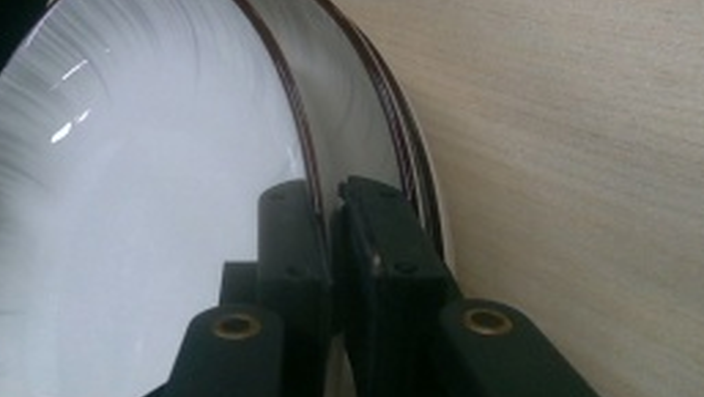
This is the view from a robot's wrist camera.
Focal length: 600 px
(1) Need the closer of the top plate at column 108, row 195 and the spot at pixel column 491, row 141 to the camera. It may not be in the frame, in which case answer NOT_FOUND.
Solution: That would be the spot at pixel column 491, row 141.
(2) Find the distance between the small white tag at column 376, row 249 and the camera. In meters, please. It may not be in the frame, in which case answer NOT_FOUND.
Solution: NOT_FOUND
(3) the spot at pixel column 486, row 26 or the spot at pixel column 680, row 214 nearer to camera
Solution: The spot at pixel column 680, row 214 sits closer.
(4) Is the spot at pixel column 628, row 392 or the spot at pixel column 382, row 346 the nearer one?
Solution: I'd say the spot at pixel column 382, row 346.
